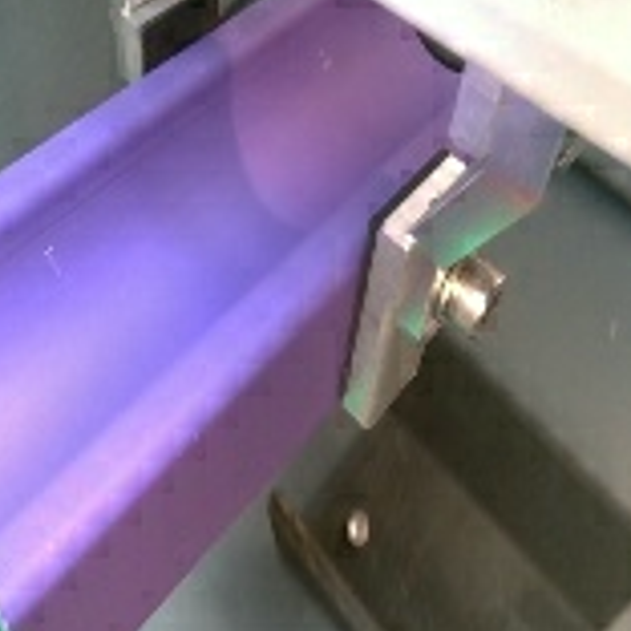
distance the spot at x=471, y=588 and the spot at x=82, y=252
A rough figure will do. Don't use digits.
Twenty-three centimetres
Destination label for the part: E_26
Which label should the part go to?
The part should go to E_26.
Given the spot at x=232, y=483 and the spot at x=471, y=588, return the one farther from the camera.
The spot at x=471, y=588
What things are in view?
A purple channel, metal brackets, a bolt and a dark metal piece with a small shiny stud are in view.
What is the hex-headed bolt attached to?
The metal bracket
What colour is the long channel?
The long channel is purple.
